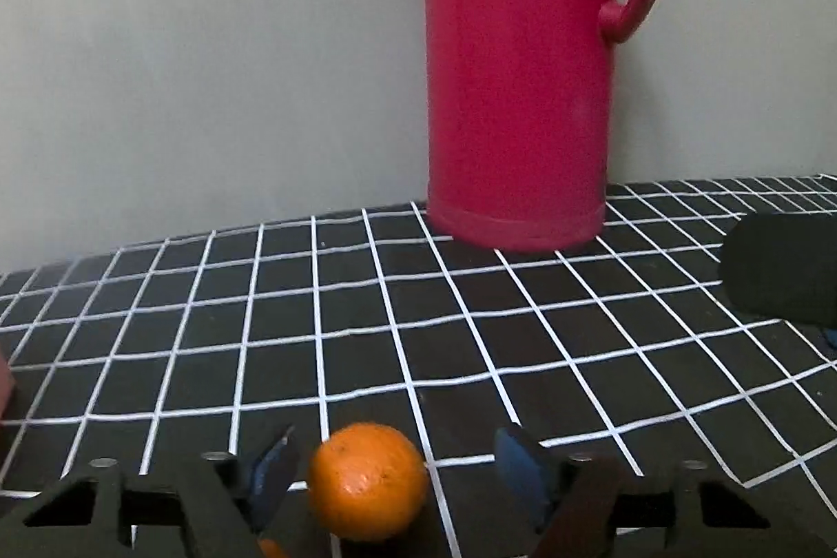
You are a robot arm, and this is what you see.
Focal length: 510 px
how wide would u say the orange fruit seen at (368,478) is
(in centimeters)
3.7
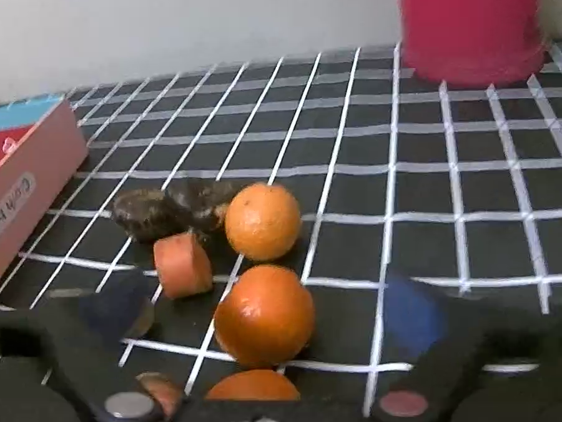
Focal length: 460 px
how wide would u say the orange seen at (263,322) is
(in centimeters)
3.7
